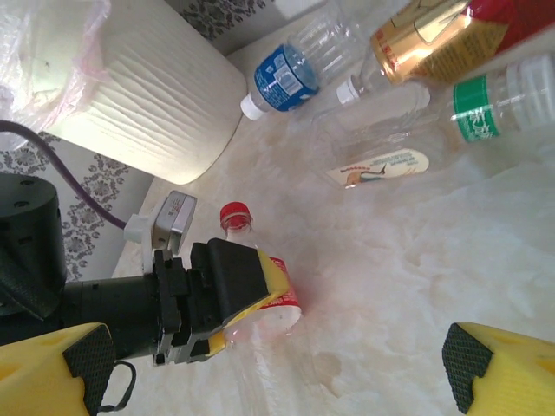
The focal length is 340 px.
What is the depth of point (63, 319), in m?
0.199
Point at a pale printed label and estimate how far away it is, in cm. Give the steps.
Position in the image: (377, 163)
Edges: (331, 177), (426, 157)
Size in pixels = √((426 - 331)² + (177 - 157)²) = 97 px
Physical size ≈ 7.6 cm
Distance = focal length · physical size / size in pixels = 340 · 7.6 / 97 = 26.6 cm
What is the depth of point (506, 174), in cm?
22.0
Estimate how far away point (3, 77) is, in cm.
35.2
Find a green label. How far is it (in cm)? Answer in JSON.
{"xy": [486, 109], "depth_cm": 19.8}
